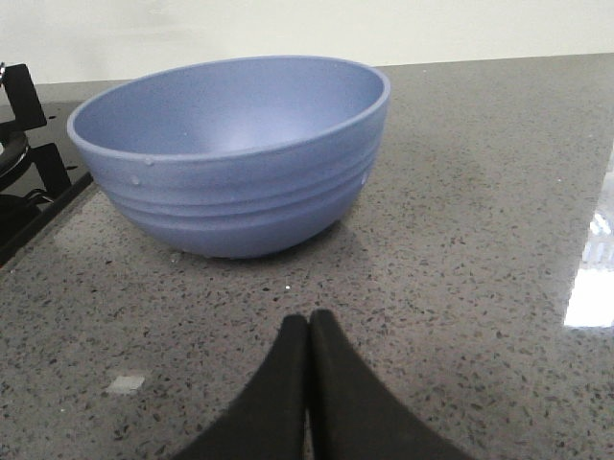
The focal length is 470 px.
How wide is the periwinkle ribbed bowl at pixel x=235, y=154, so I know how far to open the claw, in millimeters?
121 millimeters
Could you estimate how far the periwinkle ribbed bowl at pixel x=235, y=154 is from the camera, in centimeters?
16.4 centimeters
